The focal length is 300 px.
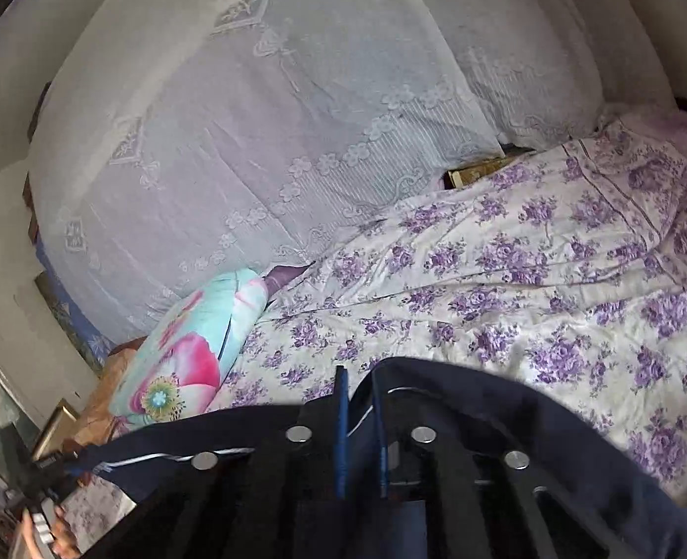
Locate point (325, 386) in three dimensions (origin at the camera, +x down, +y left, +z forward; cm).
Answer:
(15.5, 2.7, 42.4)

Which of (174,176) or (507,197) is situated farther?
(174,176)

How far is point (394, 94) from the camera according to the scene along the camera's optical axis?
0.410m

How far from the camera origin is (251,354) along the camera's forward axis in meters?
0.597

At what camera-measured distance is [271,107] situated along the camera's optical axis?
0.495 metres

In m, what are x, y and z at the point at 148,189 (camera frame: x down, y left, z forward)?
(-0.239, 0.502, 0.647)

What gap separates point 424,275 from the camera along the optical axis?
0.437m

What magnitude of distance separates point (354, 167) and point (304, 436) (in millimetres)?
492

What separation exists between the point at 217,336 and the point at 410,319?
38.4cm

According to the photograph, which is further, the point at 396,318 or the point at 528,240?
the point at 396,318

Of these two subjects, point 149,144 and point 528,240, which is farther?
point 149,144

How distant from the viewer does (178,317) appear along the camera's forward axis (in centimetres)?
67.4

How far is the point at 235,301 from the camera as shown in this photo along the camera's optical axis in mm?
649

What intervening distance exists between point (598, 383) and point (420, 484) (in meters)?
0.273

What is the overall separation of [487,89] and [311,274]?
18.67 inches

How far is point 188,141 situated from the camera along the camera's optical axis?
572 mm

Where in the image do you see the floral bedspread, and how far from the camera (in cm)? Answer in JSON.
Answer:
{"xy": [529, 279], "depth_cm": 34.0}

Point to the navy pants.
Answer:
(480, 408)

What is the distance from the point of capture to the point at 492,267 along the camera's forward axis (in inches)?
14.75
